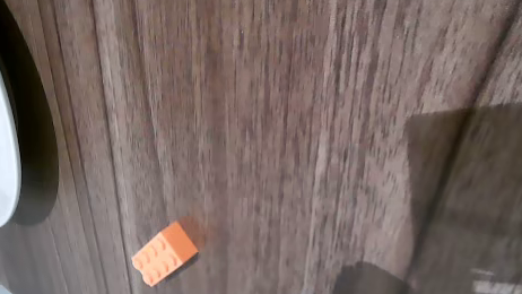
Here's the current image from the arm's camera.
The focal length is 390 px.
3 centimetres: is the block at pixel (170, 248) wider than that?
No
Please report the distance between the lens and the block at pixel (170, 248). In centimetres, please. Round it. Say it as you would aloud.
Seventeen centimetres
